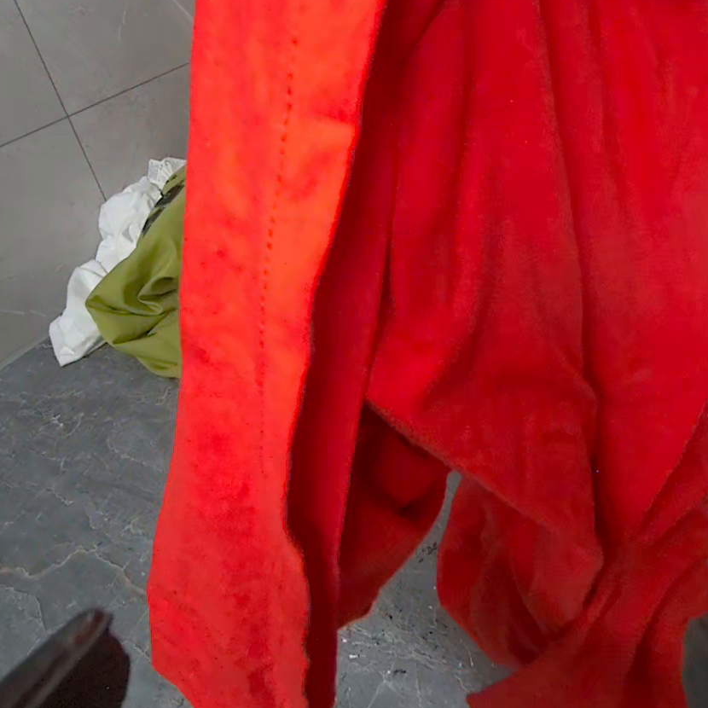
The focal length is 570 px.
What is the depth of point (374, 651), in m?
0.395
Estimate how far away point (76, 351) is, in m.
0.644
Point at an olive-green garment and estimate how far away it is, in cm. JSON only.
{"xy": [132, 304], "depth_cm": 62.3}
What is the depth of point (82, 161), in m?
0.736
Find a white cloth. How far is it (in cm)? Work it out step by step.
Pixel: (121, 218)
Endpoints: (59, 363), (155, 160)
Size in the image = √((155 − 59)² + (363 − 160)²) = 225 px
Physical size ≈ 30.1 cm
Distance from the camera = focal length × physical size ÷ size in the image = 570 × 30.1 ÷ 225 = 76.3 cm
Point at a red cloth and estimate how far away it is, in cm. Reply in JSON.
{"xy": [484, 123], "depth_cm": 12.9}
